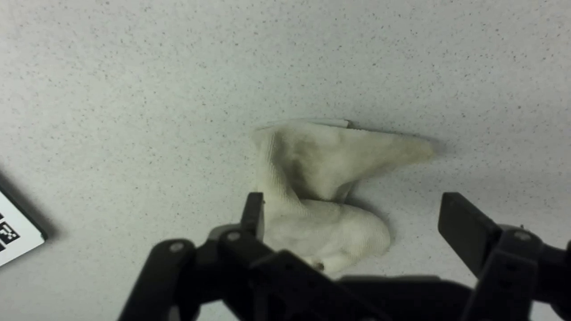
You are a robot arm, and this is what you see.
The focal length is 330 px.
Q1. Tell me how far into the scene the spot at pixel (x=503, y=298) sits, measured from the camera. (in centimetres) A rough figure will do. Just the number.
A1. 8

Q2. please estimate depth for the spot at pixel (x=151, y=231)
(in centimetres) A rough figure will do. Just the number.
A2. 39

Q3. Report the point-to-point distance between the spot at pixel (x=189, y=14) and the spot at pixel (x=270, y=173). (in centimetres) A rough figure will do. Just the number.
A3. 16

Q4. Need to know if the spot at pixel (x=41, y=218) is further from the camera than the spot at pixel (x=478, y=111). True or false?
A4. true

